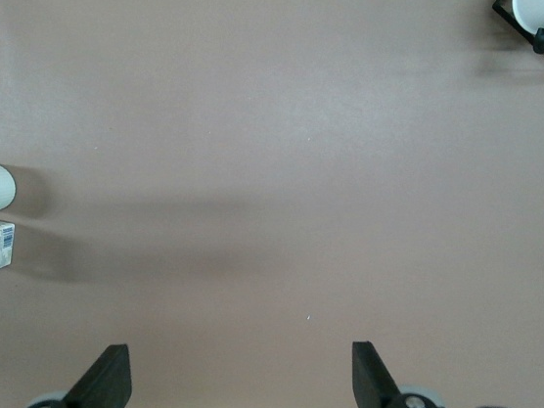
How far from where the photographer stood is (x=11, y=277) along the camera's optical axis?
63.1 cm

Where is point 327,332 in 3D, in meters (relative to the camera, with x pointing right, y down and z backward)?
(0.093, 0.217, -0.636)

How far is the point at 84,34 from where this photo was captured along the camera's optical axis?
22.58 inches

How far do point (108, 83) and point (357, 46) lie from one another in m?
0.385

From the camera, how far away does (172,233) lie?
616 millimetres

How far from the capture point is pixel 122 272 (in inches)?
24.69

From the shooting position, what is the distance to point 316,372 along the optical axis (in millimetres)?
646

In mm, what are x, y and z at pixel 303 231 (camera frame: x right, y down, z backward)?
(51, 44, -612)

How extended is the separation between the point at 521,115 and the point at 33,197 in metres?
0.781

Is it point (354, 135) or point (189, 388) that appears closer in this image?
point (354, 135)

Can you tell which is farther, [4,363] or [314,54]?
[4,363]

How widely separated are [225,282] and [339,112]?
32.8cm

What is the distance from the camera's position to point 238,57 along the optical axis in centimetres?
57.5

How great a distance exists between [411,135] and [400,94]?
6.4 centimetres

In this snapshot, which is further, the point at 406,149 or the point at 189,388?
the point at 189,388

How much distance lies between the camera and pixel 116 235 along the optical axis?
2.028 ft

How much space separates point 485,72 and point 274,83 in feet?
1.043

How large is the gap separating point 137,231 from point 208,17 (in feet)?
1.154

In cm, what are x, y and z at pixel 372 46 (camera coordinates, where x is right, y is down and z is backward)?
(15.0, -23.5, -56.9)

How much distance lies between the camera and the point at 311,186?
0.601 meters

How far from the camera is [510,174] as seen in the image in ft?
1.944
